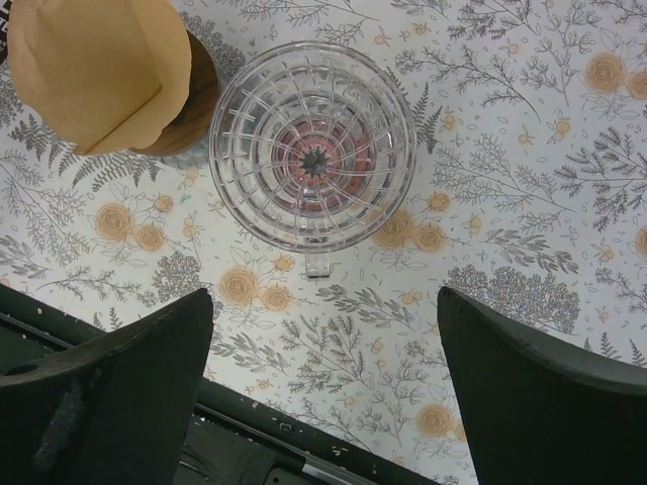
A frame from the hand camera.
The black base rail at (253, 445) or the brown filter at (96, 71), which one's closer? The brown filter
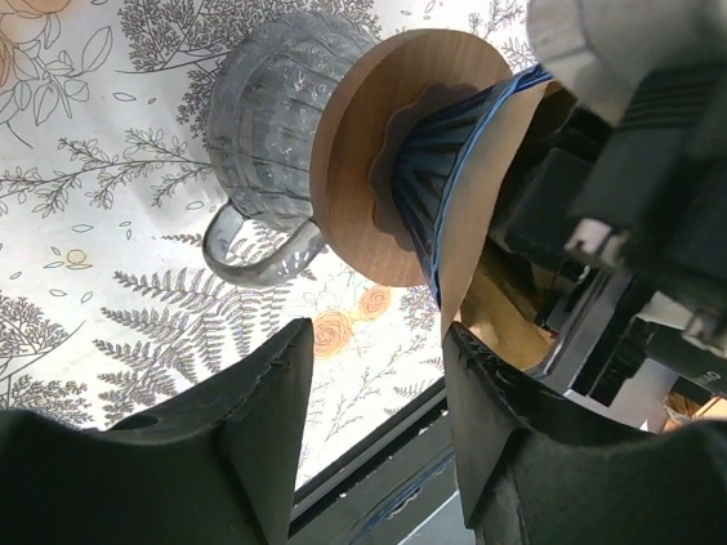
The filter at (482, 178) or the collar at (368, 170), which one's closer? The filter
